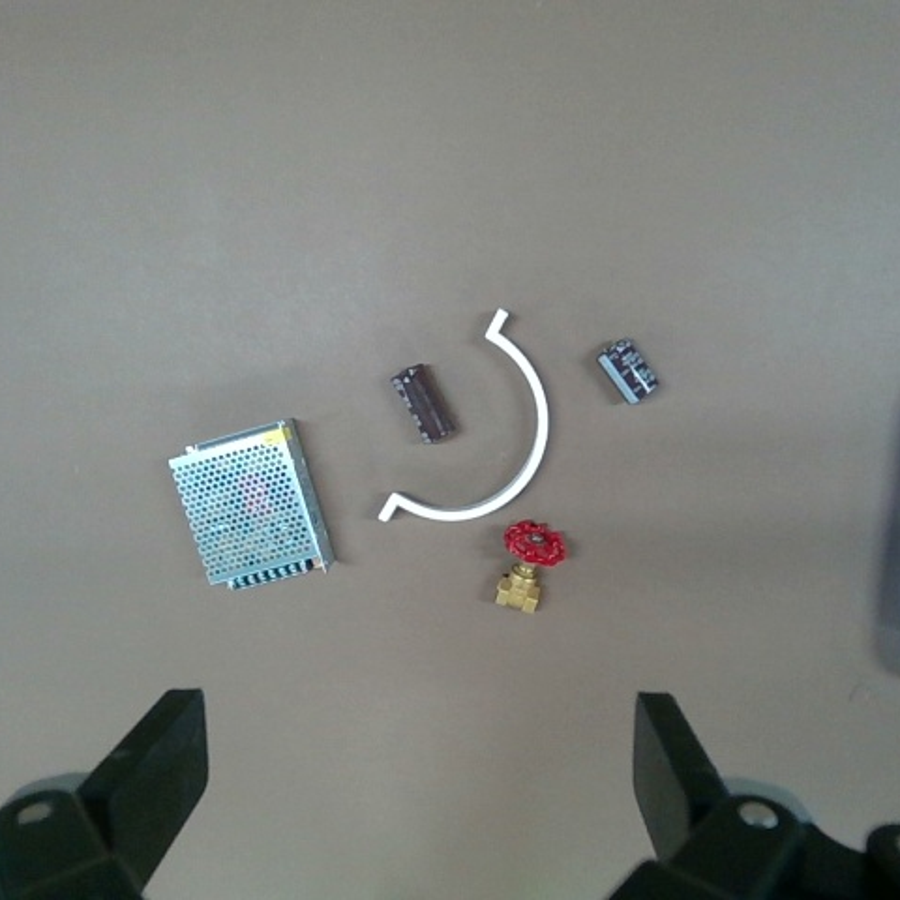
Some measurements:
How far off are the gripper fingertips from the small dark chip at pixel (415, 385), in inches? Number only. 17.2
